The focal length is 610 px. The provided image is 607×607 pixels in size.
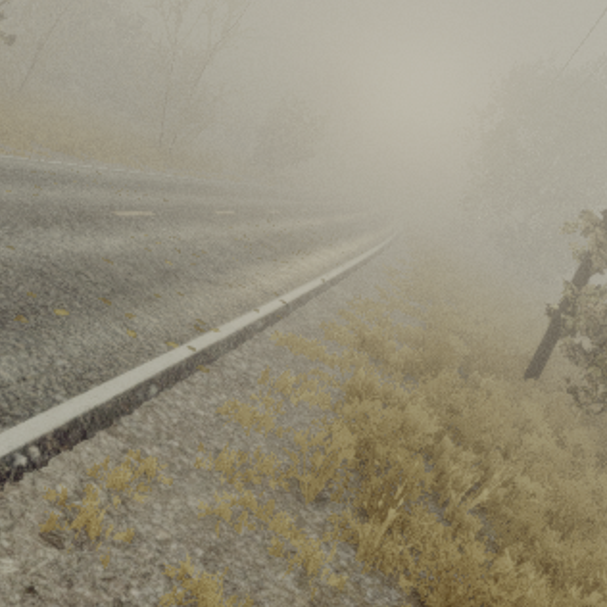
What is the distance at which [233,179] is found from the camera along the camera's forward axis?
2987 centimetres

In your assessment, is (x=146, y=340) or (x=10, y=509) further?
(x=146, y=340)

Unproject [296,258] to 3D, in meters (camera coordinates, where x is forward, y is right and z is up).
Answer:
(15.12, -0.15, 1.22)

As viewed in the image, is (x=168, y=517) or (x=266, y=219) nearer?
(x=168, y=517)

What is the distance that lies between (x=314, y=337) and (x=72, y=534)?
20.7 feet

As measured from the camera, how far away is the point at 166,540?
447 cm

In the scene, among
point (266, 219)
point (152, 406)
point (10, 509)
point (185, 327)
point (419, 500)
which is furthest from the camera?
point (266, 219)

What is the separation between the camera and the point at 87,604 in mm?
3763

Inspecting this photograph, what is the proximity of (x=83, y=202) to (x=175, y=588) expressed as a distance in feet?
29.3

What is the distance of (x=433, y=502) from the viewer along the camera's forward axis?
6516 mm

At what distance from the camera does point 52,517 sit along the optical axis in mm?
4022

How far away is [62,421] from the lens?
4953mm

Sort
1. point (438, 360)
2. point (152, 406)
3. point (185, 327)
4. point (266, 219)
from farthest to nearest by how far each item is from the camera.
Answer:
1. point (266, 219)
2. point (438, 360)
3. point (185, 327)
4. point (152, 406)

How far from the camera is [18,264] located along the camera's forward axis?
7.26 metres

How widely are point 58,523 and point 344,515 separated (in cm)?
229

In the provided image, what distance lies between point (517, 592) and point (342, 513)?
1.45 metres

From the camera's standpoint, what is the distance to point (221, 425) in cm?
624

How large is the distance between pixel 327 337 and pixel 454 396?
2.30m

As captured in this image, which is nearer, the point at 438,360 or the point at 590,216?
the point at 438,360

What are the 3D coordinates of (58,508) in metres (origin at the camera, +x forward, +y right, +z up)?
(4.30, -1.56, -1.24)
